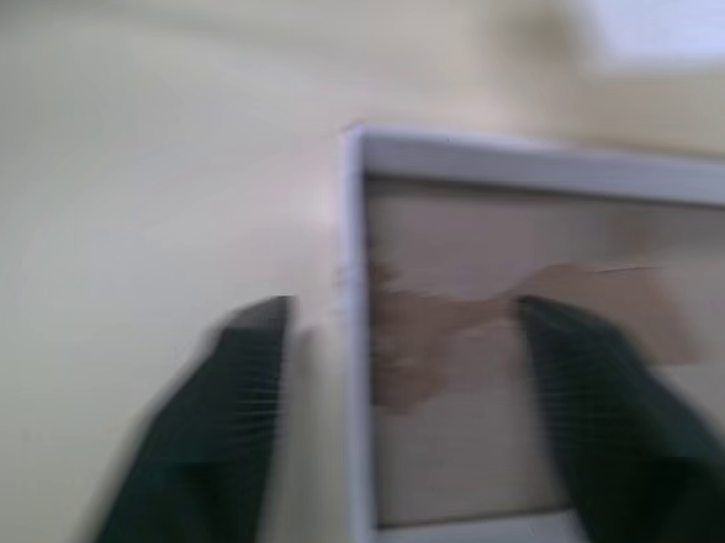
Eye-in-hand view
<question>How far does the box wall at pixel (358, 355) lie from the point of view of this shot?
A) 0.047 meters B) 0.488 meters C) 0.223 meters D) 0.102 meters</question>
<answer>D</answer>
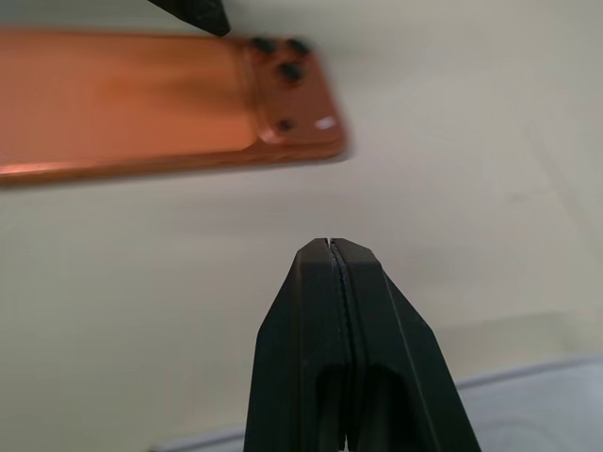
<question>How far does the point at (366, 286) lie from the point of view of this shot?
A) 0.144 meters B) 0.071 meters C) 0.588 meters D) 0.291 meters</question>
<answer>B</answer>
